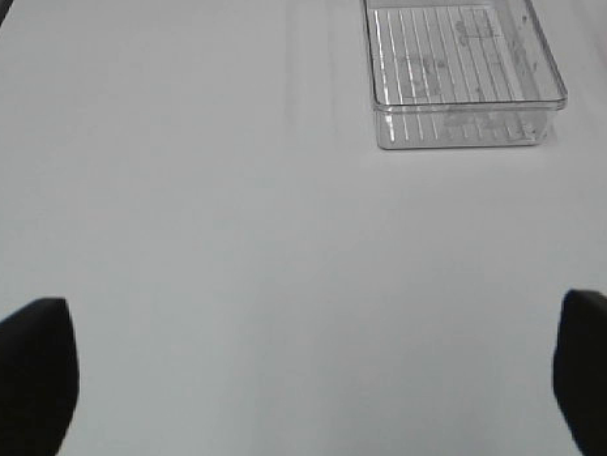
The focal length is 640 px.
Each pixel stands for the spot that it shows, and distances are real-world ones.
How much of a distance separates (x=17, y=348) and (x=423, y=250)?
1.119 ft

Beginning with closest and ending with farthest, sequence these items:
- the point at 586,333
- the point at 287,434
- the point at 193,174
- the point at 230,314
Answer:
1. the point at 586,333
2. the point at 287,434
3. the point at 230,314
4. the point at 193,174

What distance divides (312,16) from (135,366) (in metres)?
0.343

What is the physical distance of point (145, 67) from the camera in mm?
529

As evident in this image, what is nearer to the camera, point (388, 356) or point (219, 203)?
point (388, 356)

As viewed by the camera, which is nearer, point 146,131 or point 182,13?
point 146,131

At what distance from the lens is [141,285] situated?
0.410m

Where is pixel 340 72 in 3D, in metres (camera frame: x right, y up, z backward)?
(0.030, 0.128, -0.522)

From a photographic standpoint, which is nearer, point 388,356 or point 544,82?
point 388,356

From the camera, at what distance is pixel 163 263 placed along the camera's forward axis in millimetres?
419

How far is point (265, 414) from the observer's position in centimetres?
36.1

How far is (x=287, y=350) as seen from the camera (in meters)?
0.382

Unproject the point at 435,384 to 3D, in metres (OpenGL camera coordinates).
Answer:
(0.073, -0.086, -0.368)

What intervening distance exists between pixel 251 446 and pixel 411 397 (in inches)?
3.55

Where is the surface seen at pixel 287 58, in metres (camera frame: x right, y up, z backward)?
(-0.013, 0.143, -0.534)

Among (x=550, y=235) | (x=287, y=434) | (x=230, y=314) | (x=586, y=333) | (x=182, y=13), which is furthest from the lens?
(x=182, y=13)

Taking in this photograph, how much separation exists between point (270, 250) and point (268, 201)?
0.040 m

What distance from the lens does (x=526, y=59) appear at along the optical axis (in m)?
0.498

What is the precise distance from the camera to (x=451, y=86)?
0.509 meters

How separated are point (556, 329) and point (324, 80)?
25.9cm

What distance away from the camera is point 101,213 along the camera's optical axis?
443 millimetres

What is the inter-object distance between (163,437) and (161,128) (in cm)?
23.0

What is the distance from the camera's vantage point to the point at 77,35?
1.822ft
